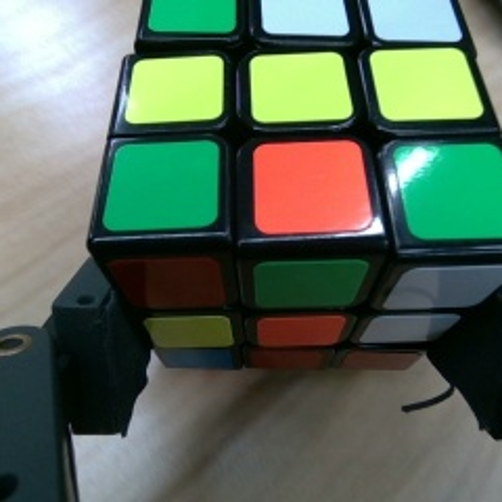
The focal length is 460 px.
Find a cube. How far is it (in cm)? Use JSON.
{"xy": [157, 243], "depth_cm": 5.7}
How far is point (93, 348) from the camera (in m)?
0.070
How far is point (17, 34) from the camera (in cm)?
18.1
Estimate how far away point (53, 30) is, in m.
0.181
